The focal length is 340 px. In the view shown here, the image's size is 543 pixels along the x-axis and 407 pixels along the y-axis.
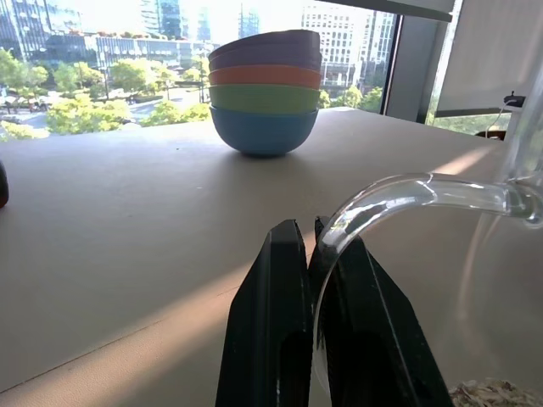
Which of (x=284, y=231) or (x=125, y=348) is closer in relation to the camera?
(x=284, y=231)

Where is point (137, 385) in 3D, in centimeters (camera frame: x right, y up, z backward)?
(-4.8, -6.5, -11.7)

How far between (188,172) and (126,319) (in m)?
0.188

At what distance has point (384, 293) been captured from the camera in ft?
0.222

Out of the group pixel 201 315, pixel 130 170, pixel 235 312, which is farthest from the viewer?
pixel 130 170

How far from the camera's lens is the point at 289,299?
0.061 meters

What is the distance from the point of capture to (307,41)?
337 mm

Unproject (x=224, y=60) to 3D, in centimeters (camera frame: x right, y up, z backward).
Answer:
(-4.6, 13.8, -32.0)

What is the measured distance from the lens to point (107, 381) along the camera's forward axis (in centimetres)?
11.9

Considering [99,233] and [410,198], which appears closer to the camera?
[410,198]

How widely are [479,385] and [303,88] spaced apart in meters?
0.287

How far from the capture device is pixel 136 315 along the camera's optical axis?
14.9 cm

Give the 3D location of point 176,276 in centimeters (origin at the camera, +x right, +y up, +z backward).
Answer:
(-5.0, -3.8, -17.5)

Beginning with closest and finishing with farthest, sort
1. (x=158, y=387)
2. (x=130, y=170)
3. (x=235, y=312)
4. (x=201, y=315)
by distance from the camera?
(x=235, y=312), (x=158, y=387), (x=201, y=315), (x=130, y=170)

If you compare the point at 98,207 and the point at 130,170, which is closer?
the point at 98,207

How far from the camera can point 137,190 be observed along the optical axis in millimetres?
275

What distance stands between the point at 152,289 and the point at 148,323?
0.078 ft

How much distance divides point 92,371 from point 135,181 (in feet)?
0.636

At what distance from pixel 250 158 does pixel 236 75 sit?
8.5cm

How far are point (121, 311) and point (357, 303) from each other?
0.410 feet

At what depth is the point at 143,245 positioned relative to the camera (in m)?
0.201

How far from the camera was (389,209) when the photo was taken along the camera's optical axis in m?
0.075

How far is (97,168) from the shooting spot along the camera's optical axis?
316 mm
